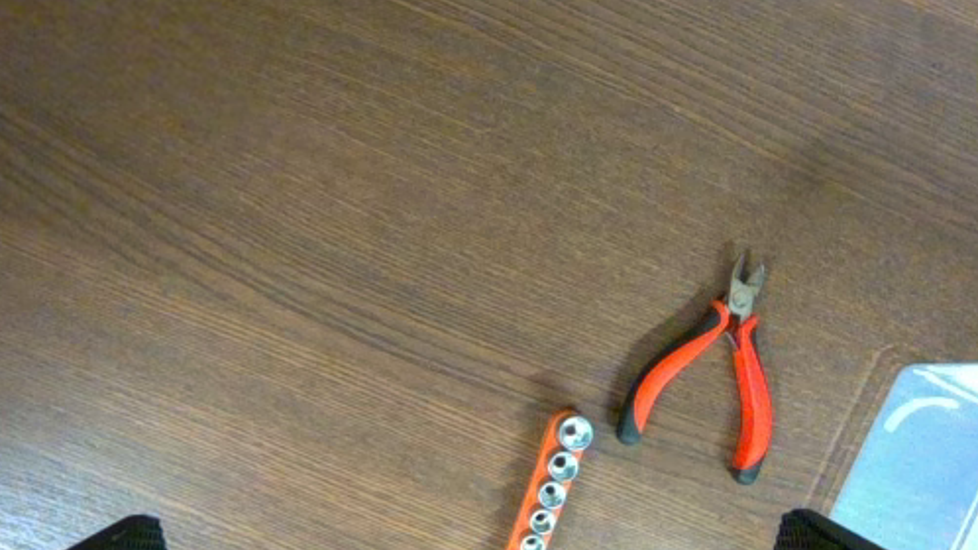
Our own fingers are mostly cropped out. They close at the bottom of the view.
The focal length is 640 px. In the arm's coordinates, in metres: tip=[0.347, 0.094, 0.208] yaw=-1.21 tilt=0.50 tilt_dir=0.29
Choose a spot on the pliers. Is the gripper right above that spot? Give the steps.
Pliers: pixel (729, 321)
Where the gripper would land: (456, 410)
Offset right in the image ~ 0.133 m
Offset up in the image ~ 0.045 m
Image right, in the arm's axes = (cos(yaw), sin(yaw)) = (cos(-1.21), sin(-1.21)) = (0.353, -0.936)
Image up, in the arm's axes = (-sin(yaw), cos(yaw)) = (0.936, 0.353)
Move = offset right * image right + offset up * image up = 0.133 * (0.353, -0.936) + 0.045 * (0.936, 0.353) = (0.089, -0.109) m
Target = tip + move = (0.347, 0.094) + (0.089, -0.109) = (0.436, -0.015) m
Distance to move = sqrt(0.089**2 + (-0.109)**2) = 0.141 m
Lined up (within 0.02 m)? 0.141 >= 0.02, so no
